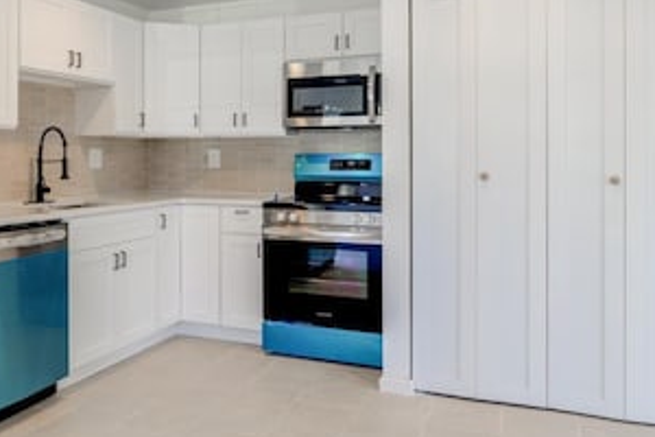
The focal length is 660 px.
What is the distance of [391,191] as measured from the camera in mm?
3475

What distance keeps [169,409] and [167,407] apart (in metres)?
0.03

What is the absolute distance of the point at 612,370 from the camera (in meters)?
3.31

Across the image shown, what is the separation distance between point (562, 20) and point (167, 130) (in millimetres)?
2547

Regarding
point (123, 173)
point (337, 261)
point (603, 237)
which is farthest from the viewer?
point (123, 173)

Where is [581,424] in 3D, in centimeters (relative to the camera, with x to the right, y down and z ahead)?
(111, 91, 328)

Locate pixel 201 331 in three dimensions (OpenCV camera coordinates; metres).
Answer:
(-0.87, 0.76, 4.48)

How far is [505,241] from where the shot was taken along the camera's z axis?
3.38 m

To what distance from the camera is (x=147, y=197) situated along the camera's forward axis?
15.1 feet

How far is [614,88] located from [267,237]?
199cm

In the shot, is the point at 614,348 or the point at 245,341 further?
the point at 245,341

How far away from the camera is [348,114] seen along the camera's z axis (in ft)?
13.3

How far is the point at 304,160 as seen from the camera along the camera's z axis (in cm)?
426

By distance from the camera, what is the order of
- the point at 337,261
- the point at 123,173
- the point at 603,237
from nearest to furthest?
the point at 603,237 < the point at 337,261 < the point at 123,173

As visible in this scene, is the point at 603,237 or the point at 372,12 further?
the point at 372,12

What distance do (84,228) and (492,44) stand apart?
2.27 m

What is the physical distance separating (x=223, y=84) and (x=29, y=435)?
2.55 metres

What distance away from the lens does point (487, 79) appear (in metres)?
3.32

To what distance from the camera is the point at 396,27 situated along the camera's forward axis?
3.39 metres

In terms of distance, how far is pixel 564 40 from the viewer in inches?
127

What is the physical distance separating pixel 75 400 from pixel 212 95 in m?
2.19

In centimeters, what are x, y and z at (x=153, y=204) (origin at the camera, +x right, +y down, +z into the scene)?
(-111, -9, 406)
